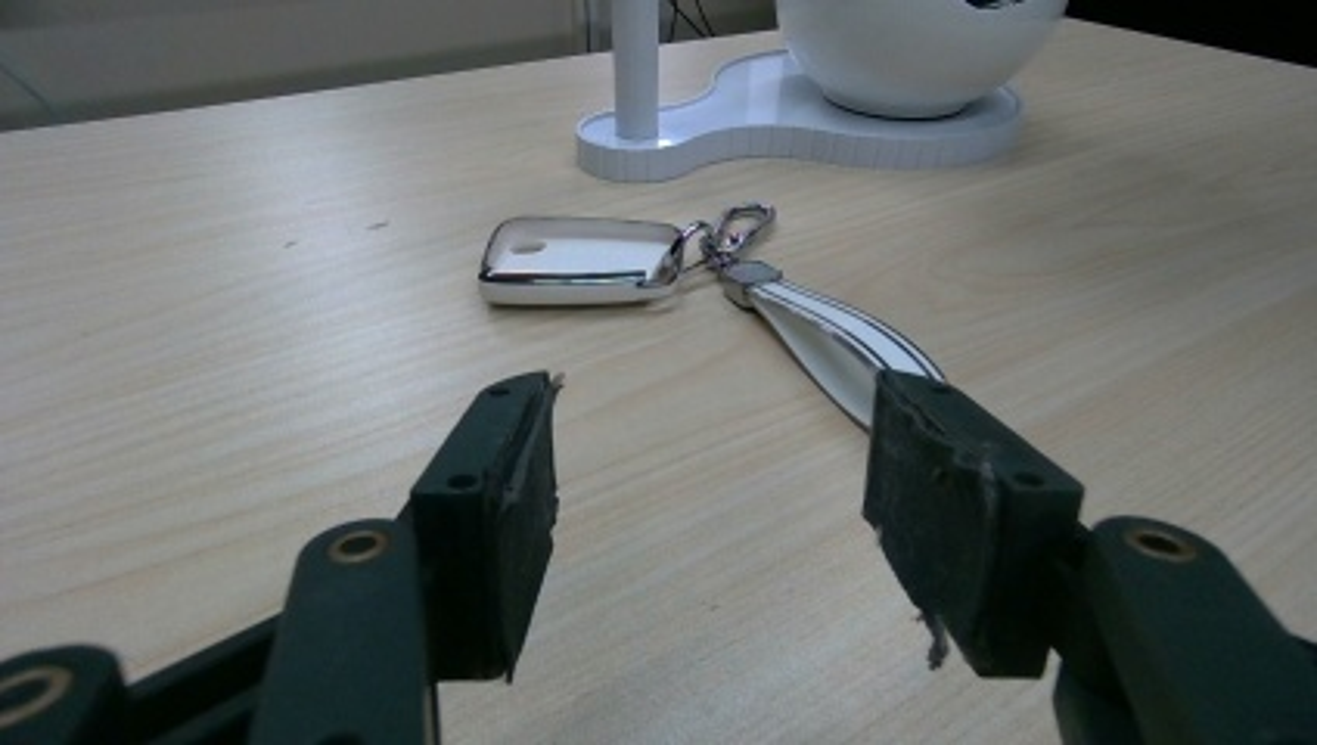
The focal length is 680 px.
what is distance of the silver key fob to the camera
222 millimeters
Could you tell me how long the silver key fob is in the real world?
64 millimeters
